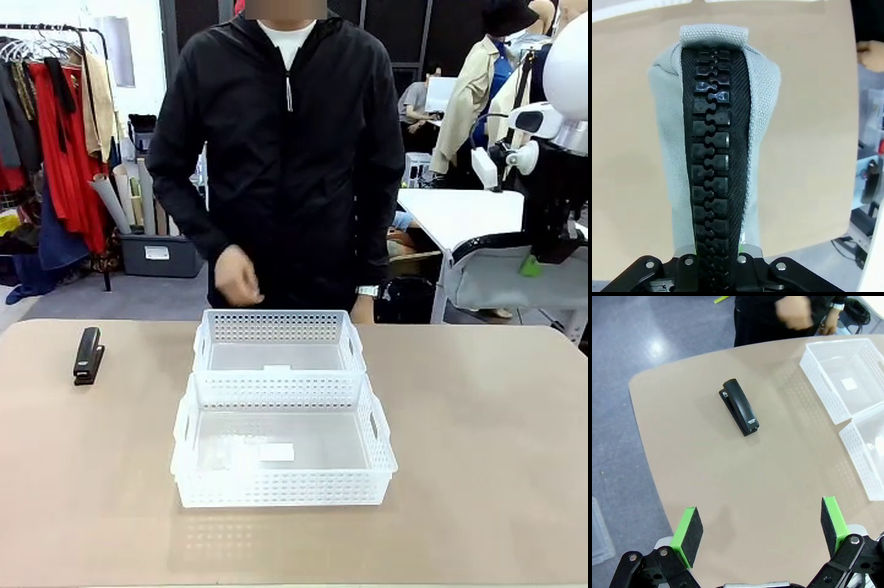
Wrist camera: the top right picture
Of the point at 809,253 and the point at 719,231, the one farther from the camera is the point at 809,253.
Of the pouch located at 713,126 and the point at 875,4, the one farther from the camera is the point at 875,4.
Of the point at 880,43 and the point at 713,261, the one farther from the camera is the point at 880,43.
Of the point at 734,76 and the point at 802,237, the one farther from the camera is the point at 802,237.
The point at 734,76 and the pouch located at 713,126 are 20 millimetres apart.
